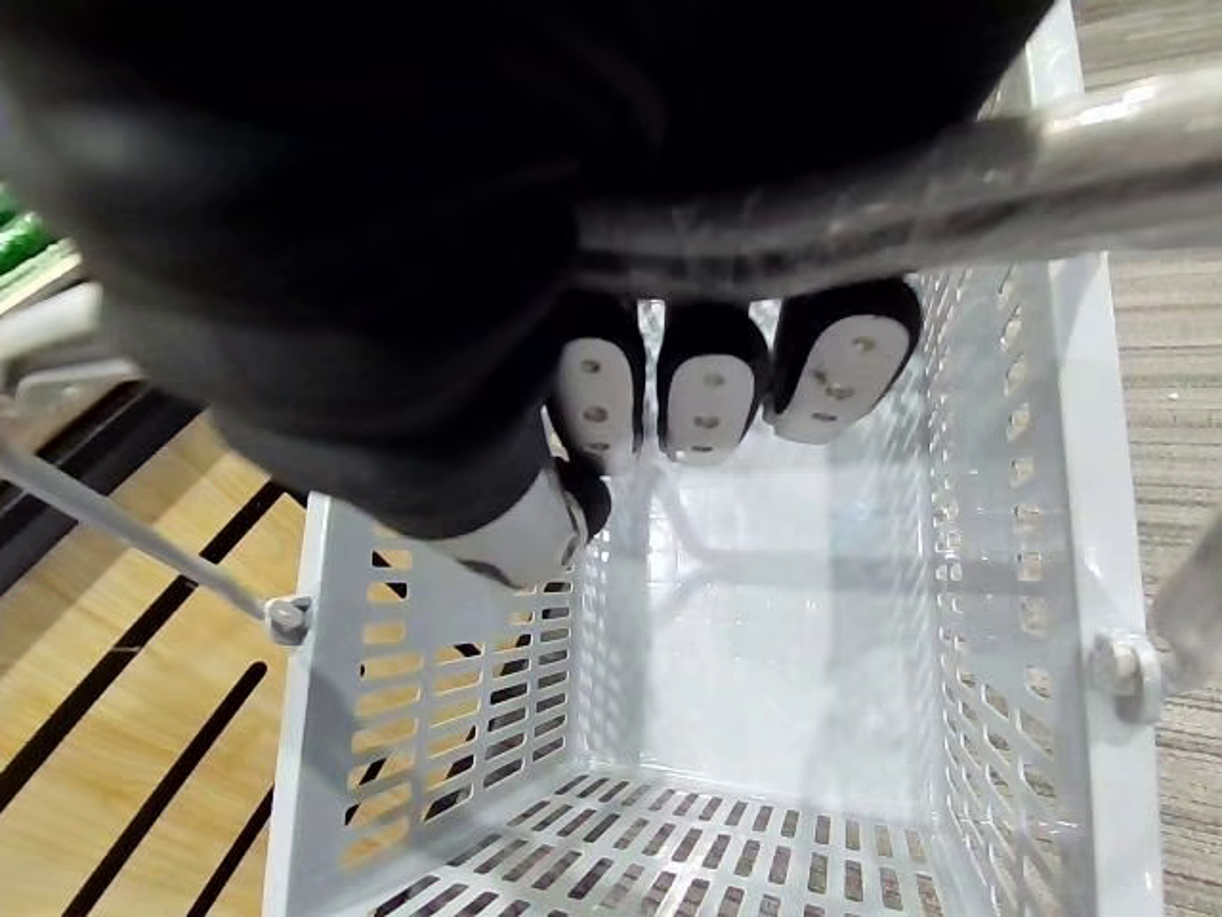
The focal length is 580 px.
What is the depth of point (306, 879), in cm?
20.2
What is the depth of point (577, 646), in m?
0.374
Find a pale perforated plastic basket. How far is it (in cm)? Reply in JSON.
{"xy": [799, 696], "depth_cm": 32.3}
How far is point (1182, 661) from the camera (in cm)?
10.5
